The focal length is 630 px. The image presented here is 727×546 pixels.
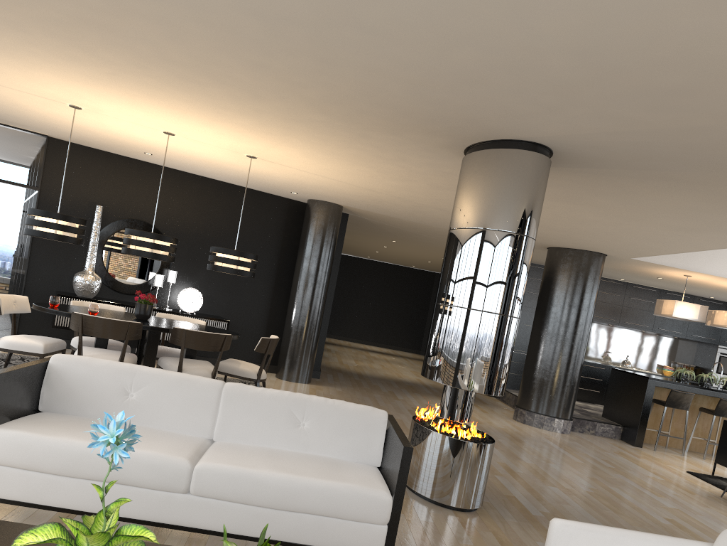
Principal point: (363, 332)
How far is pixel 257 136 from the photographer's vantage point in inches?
234

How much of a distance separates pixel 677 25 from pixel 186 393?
2.93 meters

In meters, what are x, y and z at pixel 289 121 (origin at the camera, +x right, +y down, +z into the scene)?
(-0.61, -1.74, 5.17)

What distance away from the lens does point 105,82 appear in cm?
504

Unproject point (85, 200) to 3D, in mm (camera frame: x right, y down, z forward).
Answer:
(-3744, -1780, 8443)

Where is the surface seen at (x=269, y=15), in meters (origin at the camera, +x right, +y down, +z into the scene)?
(-0.48, -1.62, 3.19)

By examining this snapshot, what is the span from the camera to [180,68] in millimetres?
4328

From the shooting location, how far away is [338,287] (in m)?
20.2

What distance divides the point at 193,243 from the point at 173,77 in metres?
4.76

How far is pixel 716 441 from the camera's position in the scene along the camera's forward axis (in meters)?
9.90

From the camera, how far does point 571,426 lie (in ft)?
31.1

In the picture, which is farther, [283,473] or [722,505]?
[722,505]

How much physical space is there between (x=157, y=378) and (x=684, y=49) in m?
3.06

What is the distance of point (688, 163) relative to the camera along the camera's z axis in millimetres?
4296

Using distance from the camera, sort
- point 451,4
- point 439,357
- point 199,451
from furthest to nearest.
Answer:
1. point 439,357
2. point 199,451
3. point 451,4

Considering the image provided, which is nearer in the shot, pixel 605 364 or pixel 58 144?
pixel 58 144

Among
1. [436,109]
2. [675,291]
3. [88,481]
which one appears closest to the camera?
[88,481]

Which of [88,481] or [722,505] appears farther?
[722,505]

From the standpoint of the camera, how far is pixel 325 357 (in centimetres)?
1384

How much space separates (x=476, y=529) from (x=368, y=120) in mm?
3067

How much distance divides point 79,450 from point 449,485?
2676 millimetres

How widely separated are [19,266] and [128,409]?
5844mm

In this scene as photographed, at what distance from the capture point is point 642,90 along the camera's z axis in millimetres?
3251
